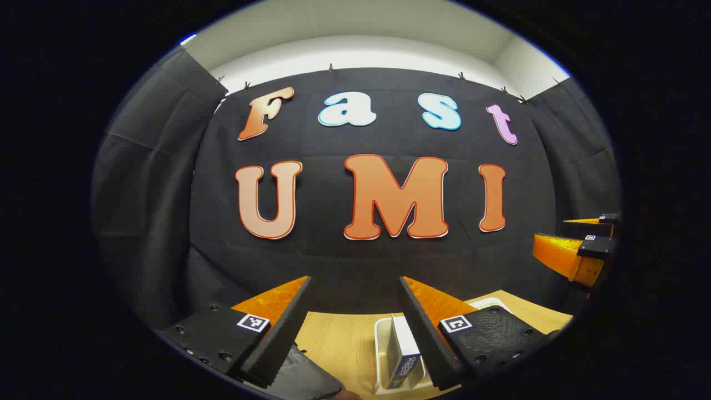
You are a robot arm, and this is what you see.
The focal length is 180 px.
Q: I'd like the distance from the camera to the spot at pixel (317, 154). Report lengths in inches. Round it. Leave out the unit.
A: 24
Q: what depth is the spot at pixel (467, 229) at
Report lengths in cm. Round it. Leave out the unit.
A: 54
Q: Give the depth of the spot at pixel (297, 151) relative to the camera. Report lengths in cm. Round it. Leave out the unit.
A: 61
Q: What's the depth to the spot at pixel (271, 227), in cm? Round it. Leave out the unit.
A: 61
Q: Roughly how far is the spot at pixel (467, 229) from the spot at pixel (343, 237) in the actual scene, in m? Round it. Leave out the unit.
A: 0.45
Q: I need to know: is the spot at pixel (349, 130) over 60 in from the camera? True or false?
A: false
